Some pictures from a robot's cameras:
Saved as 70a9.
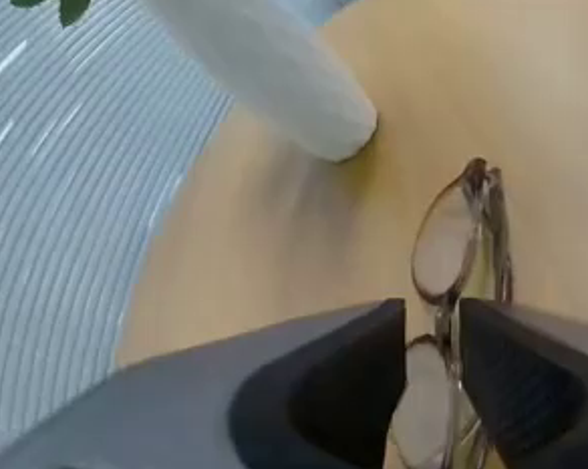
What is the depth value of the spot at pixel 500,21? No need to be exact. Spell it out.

seventeen centimetres

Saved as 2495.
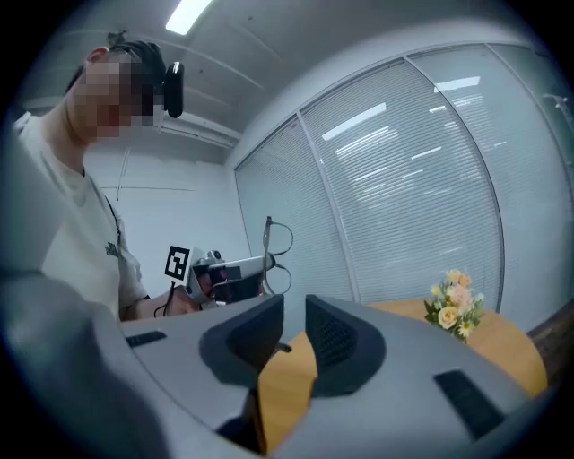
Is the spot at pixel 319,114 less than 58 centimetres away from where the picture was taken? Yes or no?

no

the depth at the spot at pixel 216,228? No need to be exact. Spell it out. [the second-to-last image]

thirty-nine centimetres

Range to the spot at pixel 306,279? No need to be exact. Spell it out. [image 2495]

one hundred twelve centimetres

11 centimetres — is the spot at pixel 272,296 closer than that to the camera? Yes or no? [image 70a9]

no

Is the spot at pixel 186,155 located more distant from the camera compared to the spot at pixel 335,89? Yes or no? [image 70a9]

yes

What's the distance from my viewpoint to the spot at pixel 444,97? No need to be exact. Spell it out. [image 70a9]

nineteen centimetres

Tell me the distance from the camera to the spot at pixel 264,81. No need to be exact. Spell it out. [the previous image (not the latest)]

twenty centimetres

